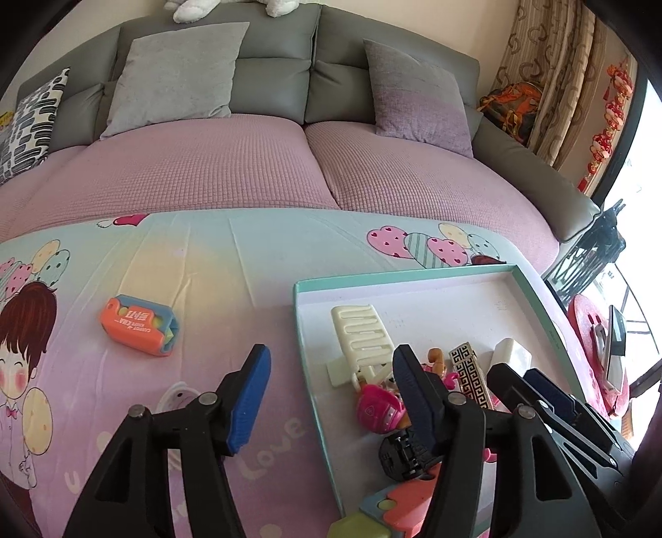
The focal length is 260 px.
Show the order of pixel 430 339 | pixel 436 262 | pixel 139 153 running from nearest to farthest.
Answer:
pixel 430 339 → pixel 436 262 → pixel 139 153

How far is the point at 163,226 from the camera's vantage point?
24.0 centimetres

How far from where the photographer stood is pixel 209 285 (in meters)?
0.206

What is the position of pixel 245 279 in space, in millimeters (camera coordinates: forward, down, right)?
(218, -5, -75)

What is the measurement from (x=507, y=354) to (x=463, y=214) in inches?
13.49

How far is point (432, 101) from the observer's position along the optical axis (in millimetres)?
602

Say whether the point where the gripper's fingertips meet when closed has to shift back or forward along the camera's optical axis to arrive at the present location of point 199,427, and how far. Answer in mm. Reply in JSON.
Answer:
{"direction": "back", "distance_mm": 71}

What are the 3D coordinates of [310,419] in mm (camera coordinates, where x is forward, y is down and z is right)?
(157, 92, -13)

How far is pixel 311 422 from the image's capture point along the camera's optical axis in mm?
155

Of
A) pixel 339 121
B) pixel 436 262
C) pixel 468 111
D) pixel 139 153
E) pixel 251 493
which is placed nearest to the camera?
pixel 251 493

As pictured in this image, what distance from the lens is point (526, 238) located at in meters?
0.510

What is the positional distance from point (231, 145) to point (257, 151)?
0.060 metres

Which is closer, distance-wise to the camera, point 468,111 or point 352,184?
point 352,184

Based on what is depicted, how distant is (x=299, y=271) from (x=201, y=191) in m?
0.207

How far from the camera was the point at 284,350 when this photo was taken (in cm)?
18.6

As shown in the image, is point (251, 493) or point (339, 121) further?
point (339, 121)

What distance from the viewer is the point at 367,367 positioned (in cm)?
13.4

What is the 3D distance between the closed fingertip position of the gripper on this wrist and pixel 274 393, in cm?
6.5

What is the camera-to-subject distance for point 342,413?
161 millimetres

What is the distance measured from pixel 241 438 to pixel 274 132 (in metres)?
0.619

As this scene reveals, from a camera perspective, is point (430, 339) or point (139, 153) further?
point (139, 153)

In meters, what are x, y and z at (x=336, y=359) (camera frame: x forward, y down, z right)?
(0.185, 0.056, 0.005)

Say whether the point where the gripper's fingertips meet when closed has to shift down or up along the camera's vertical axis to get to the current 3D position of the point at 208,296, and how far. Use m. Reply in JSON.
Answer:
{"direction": "up", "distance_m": 0.025}

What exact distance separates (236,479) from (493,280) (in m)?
0.337

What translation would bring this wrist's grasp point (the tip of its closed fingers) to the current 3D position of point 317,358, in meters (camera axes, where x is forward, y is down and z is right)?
(0.053, 0.019, -0.009)

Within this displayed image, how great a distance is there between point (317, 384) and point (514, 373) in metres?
0.132

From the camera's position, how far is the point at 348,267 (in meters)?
0.252
